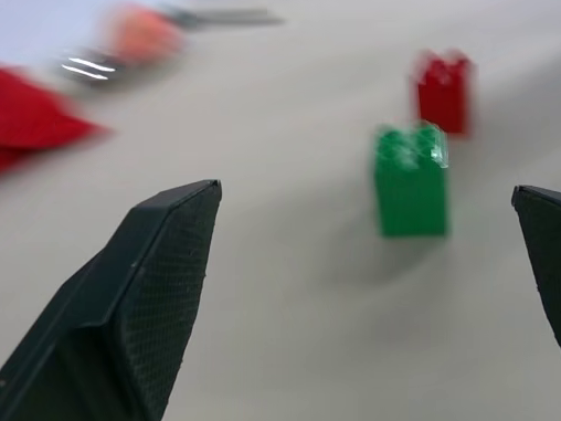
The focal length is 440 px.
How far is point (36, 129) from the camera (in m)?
0.34
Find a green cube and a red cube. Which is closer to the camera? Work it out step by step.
Green cube: pixel (410, 158), depth ≈ 20.0 cm
Red cube: pixel (442, 77), depth ≈ 26.2 cm
Compare the depths: 20.0 < 26.2
Closer: green cube
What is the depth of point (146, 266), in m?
0.06
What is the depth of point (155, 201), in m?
0.08
